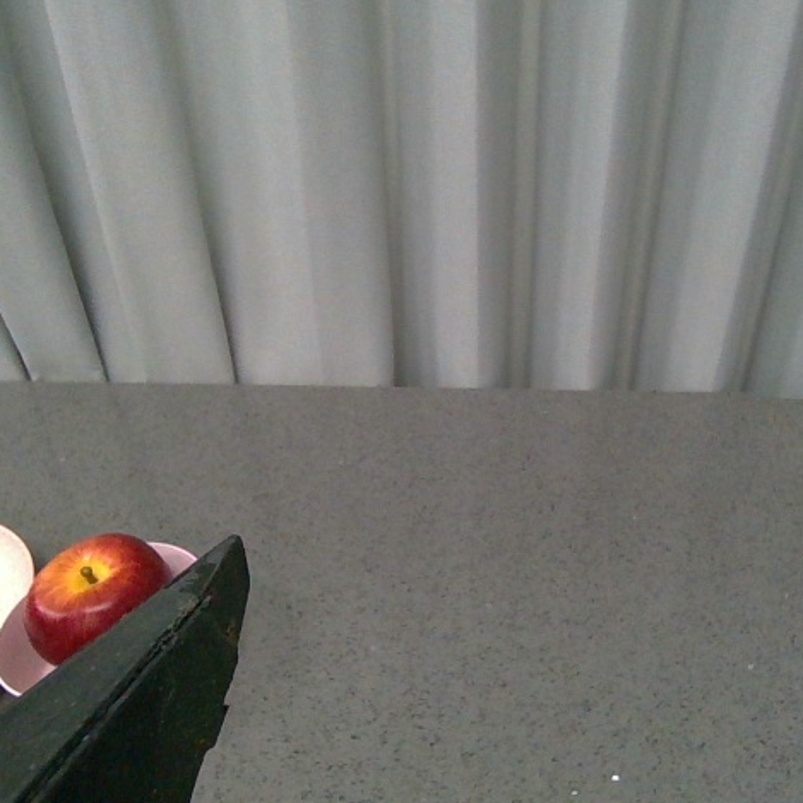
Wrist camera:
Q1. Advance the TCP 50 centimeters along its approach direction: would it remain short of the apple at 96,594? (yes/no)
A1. no

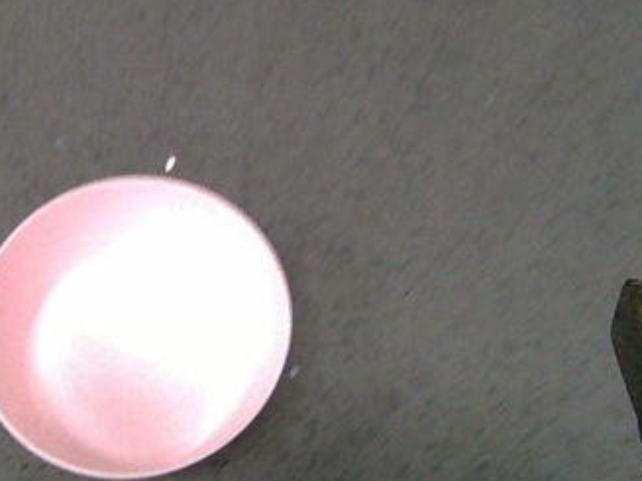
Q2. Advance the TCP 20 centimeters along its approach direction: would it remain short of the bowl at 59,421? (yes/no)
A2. no

